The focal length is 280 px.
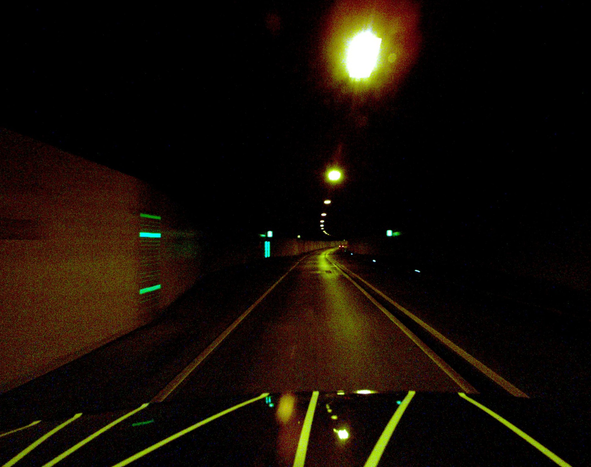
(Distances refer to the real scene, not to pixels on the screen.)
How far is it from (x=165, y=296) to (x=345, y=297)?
4978 millimetres

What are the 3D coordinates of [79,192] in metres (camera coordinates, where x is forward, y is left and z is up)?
(3.98, 2.77, 0.51)

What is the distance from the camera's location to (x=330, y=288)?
10.6 m

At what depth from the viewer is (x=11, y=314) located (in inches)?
121

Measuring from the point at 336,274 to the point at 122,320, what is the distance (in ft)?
38.9

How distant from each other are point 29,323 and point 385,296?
25.7ft

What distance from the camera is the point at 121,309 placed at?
467 centimetres

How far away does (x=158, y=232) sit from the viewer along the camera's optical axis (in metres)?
6.23

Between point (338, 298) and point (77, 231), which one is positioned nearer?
point (77, 231)

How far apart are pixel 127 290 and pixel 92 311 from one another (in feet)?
2.45

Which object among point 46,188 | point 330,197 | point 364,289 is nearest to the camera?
point 46,188

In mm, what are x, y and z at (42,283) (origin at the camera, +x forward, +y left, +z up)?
(3417, 2808, -579)

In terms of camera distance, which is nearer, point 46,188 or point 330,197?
point 46,188

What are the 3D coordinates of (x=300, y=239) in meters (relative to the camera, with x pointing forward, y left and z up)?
(50.53, -1.48, -1.12)

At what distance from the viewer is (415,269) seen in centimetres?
1712

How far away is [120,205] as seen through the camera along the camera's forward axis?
4760 millimetres

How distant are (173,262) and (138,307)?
2557 mm

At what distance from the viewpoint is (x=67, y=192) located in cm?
380

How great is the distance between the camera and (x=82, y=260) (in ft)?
13.0

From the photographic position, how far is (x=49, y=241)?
3524 millimetres

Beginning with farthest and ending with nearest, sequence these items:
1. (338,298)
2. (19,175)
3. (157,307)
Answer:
(338,298)
(157,307)
(19,175)

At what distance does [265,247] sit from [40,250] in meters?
27.7
